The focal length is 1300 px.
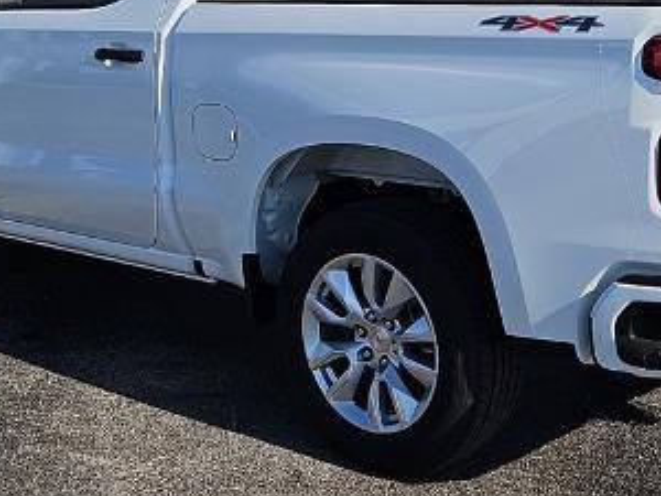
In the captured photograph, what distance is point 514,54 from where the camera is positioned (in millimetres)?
3617

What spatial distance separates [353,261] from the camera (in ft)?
13.7

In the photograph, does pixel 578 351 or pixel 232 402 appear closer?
pixel 578 351

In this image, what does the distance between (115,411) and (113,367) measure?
489 millimetres

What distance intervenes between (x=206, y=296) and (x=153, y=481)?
2104mm

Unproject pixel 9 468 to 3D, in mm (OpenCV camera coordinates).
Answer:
(-1042, 713, 4341)

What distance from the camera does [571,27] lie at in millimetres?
3493

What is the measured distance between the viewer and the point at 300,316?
4.34m

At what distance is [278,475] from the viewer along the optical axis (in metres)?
4.26

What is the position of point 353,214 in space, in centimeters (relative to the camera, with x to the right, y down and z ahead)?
(7, -11, 415)

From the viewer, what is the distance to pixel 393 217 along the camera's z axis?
13.3 feet

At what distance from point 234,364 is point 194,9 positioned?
151 cm

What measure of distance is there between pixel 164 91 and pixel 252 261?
675mm

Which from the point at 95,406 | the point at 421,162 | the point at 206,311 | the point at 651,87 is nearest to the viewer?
the point at 651,87

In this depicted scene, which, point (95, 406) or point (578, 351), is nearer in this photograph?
point (578, 351)

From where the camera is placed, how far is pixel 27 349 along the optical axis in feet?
18.2

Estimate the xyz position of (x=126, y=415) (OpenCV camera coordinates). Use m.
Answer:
(-0.74, 0.60, 4.79)

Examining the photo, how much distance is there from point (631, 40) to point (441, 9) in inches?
26.8

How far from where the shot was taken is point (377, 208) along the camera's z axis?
163 inches

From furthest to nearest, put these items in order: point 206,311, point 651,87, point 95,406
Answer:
point 206,311, point 95,406, point 651,87

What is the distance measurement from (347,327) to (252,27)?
1.03 metres

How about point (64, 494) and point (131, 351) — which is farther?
point (131, 351)

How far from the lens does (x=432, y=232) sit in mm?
4001
